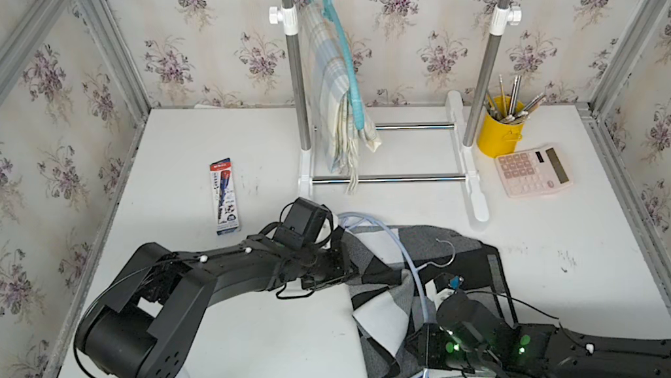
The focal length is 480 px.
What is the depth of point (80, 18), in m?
1.001
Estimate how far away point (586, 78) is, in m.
1.224
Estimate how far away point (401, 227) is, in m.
0.994
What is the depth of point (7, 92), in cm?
73.7
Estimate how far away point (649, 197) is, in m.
1.093
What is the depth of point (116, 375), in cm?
46.2
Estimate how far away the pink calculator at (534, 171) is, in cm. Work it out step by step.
Real span ≈ 14.2 cm
Endpoints: (502, 177), (565, 165)
Span in the image = √((565 - 502)² + (177 - 165)²) = 64 px
Distance = focal length × real span / span in the image = 480 × 14.2 / 64 = 106.5 cm
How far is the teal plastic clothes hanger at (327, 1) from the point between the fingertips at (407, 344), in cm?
60.2
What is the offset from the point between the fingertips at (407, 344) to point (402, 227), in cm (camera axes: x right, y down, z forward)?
0.8, -17.8, 16.0
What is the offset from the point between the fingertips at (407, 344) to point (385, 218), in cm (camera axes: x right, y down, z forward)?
-2.6, -19.4, 18.3
